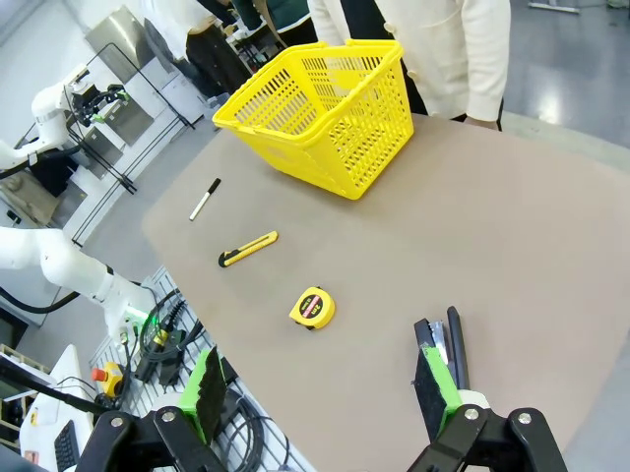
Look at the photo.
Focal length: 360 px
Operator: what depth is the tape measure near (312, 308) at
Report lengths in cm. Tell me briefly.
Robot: Around 51.9 cm.
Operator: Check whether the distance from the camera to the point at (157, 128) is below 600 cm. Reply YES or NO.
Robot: YES.
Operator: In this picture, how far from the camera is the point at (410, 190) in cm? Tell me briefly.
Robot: It's roughly 57.7 cm from the lens.
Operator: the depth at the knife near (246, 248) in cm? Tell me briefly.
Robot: Approximately 69.7 cm.
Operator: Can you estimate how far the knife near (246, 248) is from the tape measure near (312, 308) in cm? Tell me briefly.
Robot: My estimate is 23.8 cm.
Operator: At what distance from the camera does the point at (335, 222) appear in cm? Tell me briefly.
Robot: It's 62.5 cm away.
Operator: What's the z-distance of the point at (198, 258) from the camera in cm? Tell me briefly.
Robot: Somewhere near 78.1 cm.
